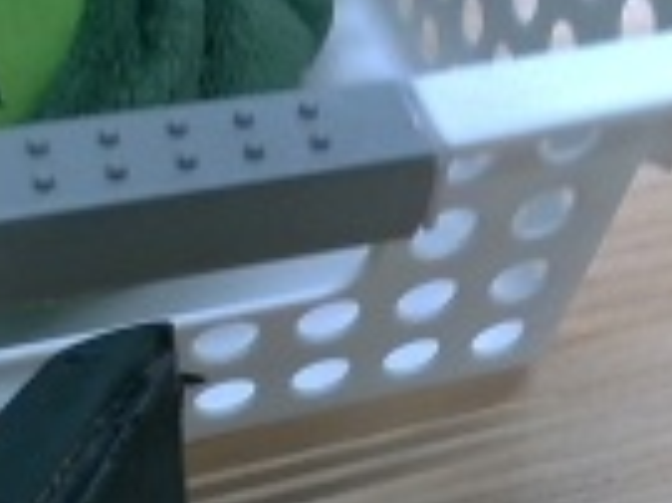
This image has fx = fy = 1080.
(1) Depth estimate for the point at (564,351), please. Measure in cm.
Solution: 18.4 cm
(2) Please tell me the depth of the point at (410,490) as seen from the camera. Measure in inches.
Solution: 6.5 in
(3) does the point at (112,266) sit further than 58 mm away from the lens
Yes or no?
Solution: yes
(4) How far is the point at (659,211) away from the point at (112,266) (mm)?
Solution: 132 mm
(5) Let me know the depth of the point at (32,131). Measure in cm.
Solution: 10.1 cm
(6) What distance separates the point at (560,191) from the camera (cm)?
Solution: 14.1 cm
